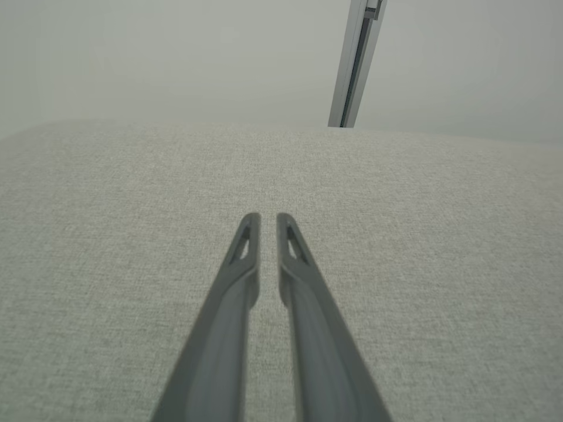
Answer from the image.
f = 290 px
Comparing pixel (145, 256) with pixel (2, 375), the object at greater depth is pixel (145, 256).
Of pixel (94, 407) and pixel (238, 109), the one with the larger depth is pixel (238, 109).
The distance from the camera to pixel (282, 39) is 0.566 m.
